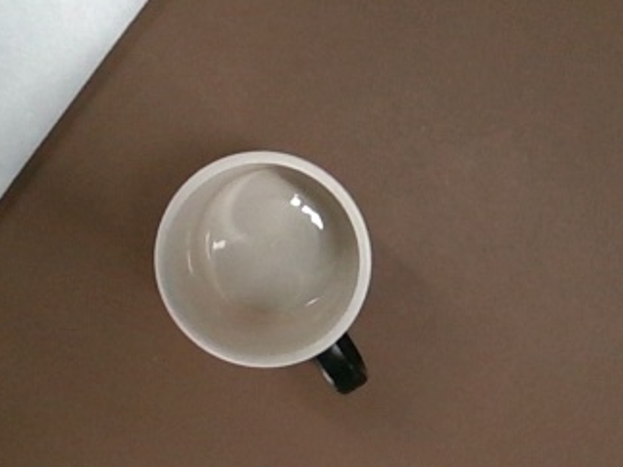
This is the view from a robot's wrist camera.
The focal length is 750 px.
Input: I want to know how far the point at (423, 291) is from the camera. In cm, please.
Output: Its depth is about 41.1 cm.
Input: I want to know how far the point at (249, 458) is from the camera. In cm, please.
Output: Its depth is about 41.8 cm.
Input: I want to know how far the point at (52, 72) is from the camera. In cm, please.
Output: Its depth is about 40.5 cm.
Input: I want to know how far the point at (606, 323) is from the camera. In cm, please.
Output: Its depth is about 41.0 cm.
